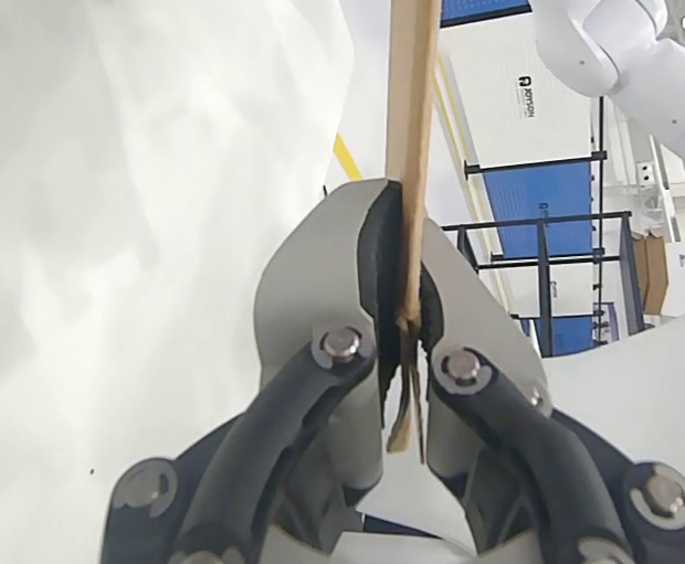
### the depth at the point at [196, 482], in m? No need to be exact. Format: JSON
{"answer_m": 0.08}

### Is the gap between the camera and the point at [347, 68] smaller than 0.3 m? Format: JSON
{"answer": false}

### Work out how far the point at [588, 482] is from the camera's viewpoint. Use m. No need to be exact. Format: JSON
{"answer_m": 0.07}

### Work out whether the point at [540, 542] or the point at [475, 57] is the more distant one. Format: JSON
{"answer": "point at [475, 57]"}

### Which one is closer up, the point at [559, 555] or the point at [413, 331]? Format: JSON
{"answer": "point at [559, 555]"}

### Distance of the point at [413, 331] relative to the point at [559, 555], in m? No need to be exact. Format: JSON
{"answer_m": 0.06}

